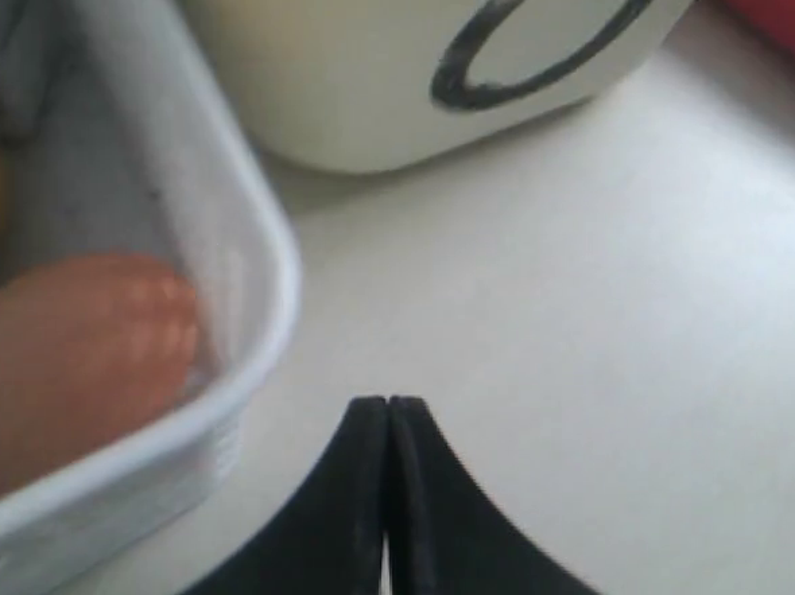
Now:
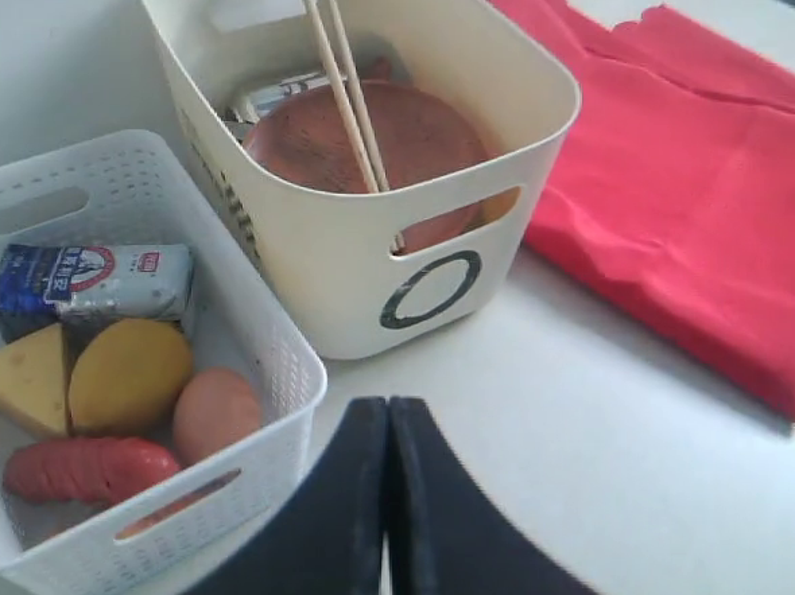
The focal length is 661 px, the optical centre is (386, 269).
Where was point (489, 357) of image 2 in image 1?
[626, 184]
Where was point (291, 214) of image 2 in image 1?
out of view
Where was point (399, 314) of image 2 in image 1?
[474, 75]
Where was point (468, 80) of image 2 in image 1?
out of view
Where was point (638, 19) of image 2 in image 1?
out of view
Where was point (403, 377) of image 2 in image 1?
[462, 211]
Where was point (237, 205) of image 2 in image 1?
out of view
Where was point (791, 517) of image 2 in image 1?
out of view
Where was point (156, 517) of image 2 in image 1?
out of view
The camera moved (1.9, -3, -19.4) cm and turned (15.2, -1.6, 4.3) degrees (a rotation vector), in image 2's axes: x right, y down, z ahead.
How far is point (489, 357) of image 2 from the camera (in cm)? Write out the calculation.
In image 1: (626, 184)
Lens distortion: small
Corrected for the turn = (626, 184) rotated by (-15.2, 1.6, -4.3) degrees = (646, 342)
Disparity in x = 646 - 489 = 157 px
Pixels from centre = 646 - 386 = 260 px
Depth = (focal length * move right - pixels from centre * move ahead) / disparity = (661 * 1.9 - 260 * (-19.4)) / 157 = (1255.9 - (-5044)) / 157 = 6299.9 / 157 = 40.1 cm
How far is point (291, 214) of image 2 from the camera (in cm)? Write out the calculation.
In image 1: out of view, so can't triangulate
Estimated depth ≈ 29.2 cm
